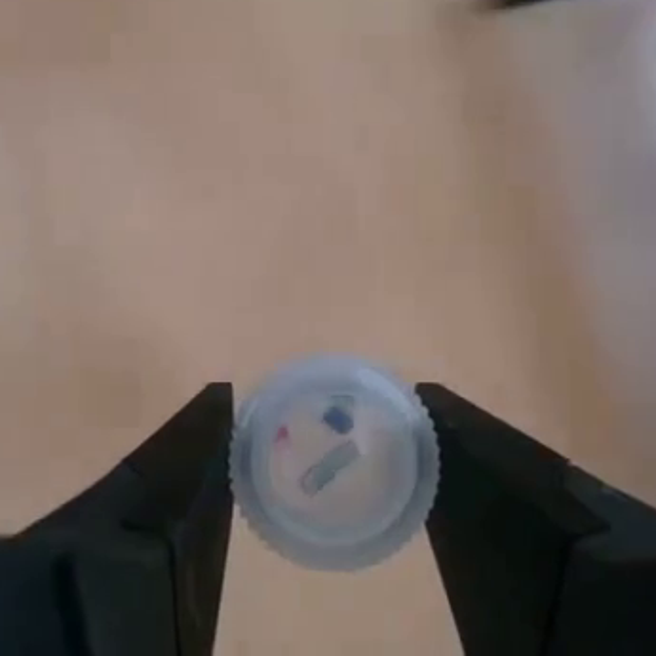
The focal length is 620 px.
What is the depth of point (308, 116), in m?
0.24
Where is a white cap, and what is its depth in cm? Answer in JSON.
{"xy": [331, 455], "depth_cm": 8.8}
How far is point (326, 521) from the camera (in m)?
0.09
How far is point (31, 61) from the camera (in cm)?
20.7
